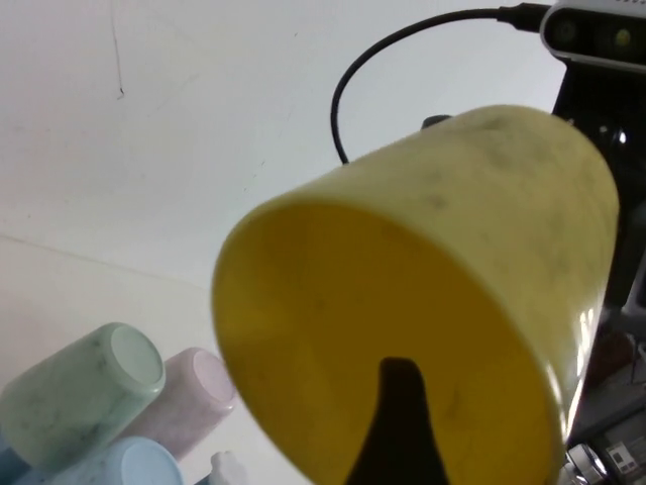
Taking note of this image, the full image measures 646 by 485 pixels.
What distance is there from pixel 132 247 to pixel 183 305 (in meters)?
0.154

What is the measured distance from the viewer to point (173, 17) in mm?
501

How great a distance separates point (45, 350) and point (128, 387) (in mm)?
234

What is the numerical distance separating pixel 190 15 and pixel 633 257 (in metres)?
0.419

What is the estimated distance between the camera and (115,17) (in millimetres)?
480

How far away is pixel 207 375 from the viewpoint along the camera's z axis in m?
0.462

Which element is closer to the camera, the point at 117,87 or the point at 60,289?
the point at 117,87

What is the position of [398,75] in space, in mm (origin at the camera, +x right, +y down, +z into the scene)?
(88, -196, 683)

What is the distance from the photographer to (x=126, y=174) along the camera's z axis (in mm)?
613

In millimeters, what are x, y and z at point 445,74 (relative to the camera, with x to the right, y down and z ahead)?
(148, -207, 718)

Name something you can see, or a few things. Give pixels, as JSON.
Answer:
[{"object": "cup", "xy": [404, 253]}]

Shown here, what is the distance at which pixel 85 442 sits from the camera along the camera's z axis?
39.7 cm

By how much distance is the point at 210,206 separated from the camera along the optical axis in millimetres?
709

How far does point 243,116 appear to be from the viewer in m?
0.621

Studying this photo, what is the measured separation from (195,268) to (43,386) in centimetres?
40.2

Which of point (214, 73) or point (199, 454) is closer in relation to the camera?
point (214, 73)

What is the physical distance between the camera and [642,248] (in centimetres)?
19.9

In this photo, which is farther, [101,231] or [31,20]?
[101,231]
